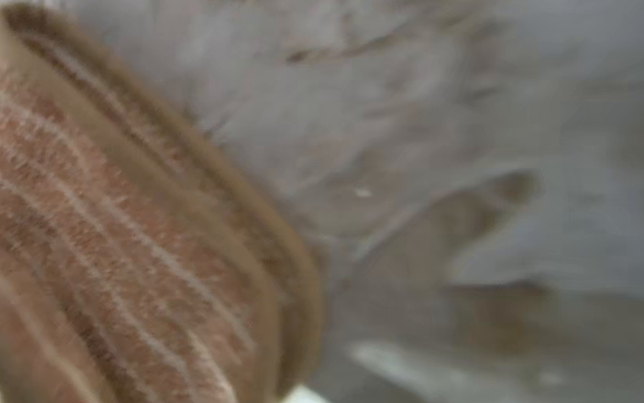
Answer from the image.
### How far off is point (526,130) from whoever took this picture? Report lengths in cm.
The z-distance from the camera to point (526,130) is 8 cm.

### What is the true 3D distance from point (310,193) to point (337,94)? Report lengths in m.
Straight-line distance, point (310,193) to point (337,94): 0.02 m.

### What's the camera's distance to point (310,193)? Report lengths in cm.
The camera is separated from point (310,193) by 10 cm.

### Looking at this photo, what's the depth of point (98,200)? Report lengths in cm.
Measured from the camera, point (98,200) is 10 cm away.

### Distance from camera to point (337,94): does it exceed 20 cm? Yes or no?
no

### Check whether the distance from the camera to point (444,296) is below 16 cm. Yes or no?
yes

